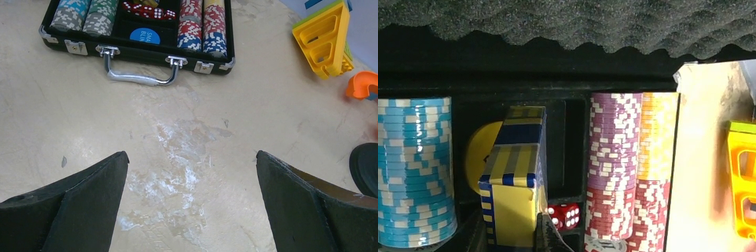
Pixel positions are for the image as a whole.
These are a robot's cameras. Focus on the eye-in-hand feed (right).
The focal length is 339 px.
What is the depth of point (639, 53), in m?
0.226
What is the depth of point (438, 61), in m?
0.152
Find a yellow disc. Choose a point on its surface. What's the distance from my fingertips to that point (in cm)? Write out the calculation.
Where the fingertips would meet: at (512, 219), depth ~ 14.8 cm
Yellow disc: at (475, 149), depth ~ 18.0 cm
Ahead = object depth - fingertip depth = 18.0 - 14.8 = 3.2 cm
Right of the fingertips ~ -2.1 cm
Down from the fingertips ~ -3.2 cm
Straight-line distance = sqrt(ahead**2 + right**2 + down**2) = sqrt(3.2**2 + (-2.1)**2 + (-3.2)**2) = 5.0 cm
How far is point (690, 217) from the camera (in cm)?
40.1
